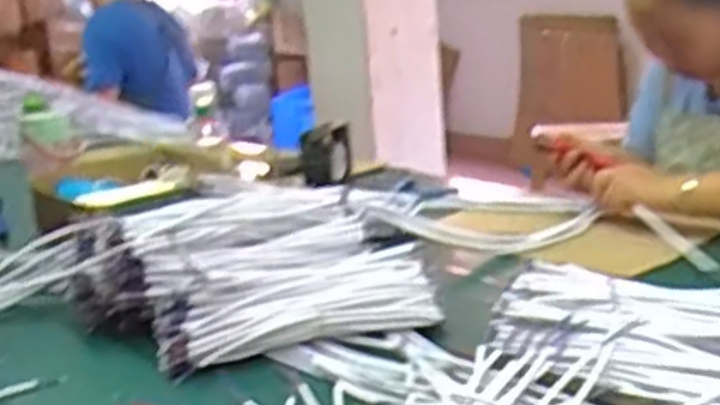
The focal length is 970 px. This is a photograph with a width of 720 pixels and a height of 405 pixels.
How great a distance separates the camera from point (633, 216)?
1341 millimetres

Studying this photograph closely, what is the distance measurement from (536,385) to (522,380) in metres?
0.018

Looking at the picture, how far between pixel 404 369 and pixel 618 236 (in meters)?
0.518

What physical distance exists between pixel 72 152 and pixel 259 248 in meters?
0.738

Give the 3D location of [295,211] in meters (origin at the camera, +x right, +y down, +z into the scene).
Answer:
(-0.081, 0.012, 1.223)

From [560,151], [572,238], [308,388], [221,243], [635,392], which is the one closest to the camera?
[635,392]

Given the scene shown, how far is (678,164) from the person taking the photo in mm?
1523

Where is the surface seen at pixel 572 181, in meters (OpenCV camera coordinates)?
(0.332, -0.031, 1.510)

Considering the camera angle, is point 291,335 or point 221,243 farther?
point 221,243

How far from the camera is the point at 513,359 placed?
35.64 inches

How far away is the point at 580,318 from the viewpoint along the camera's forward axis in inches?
36.63

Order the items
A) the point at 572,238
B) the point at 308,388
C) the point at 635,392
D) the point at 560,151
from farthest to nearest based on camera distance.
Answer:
1. the point at 560,151
2. the point at 572,238
3. the point at 308,388
4. the point at 635,392

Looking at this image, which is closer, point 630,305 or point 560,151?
point 630,305

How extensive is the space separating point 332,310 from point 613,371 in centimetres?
31.6

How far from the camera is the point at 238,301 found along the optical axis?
40.40 inches

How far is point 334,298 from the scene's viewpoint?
1.038 metres

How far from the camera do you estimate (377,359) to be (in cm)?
98.3

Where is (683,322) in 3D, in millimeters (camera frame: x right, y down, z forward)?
(302, 112, 893)

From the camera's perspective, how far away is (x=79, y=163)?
1.715 metres

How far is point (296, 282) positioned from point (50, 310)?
15.03 inches

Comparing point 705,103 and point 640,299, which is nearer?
point 640,299

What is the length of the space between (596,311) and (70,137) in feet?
3.718

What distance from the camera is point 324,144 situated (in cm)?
170.5
